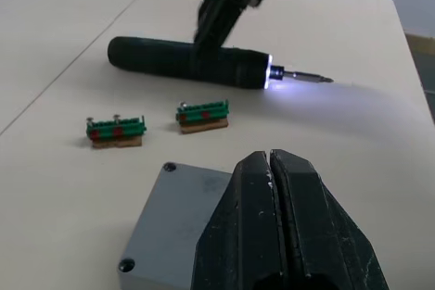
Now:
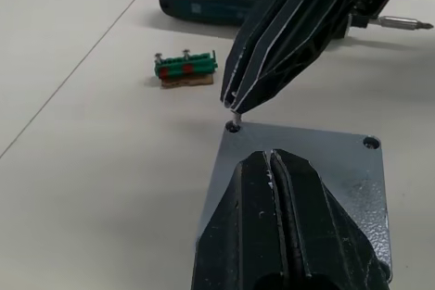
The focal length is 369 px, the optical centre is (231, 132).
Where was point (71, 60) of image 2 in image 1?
[4, 119]
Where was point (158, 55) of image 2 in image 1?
[89, 118]
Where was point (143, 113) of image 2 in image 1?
[72, 173]
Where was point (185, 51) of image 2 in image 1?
[116, 116]
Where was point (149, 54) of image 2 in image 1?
[81, 118]
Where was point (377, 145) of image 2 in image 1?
hidden
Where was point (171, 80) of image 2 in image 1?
[101, 141]
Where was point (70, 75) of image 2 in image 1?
[2, 134]
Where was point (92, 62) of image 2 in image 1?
[25, 121]
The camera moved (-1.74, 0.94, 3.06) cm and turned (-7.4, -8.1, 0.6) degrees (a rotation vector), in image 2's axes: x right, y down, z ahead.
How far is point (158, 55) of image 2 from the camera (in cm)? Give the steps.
Match in image 1: (89, 118)
Lens distortion: small
With the camera's turn undone = (89, 118) rotated by (7.4, 8.1, -0.6) degrees = (144, 73)
Disparity in y = 73 - 55 = 18 px
Pixels from centre = 73 - 132 = -59 px
Depth = (focal length × move down - pixels from centre × move ahead) / disparity = (369 × 0.94 - (-59) × 3.06) / 18 = (346.86 - (-180.54)) / 18 = 527.4 / 18 = 29.3 cm
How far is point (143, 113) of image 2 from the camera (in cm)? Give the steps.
Match in image 1: (72, 173)
Lens distortion: small
With the camera's turn undone = (72, 173) rotated by (7.4, 8.1, -0.6) degrees = (132, 126)
Disparity in y = 126 - 113 = 13 px
Pixels from centre = 126 - 132 = -6 px
Depth = (focal length × move down - pixels from centre × move ahead) / disparity = (369 × 0.94 - (-6) × 3.06) / 13 = (346.86 - (-18.36)) / 13 = 365.22 / 13 = 28.1 cm
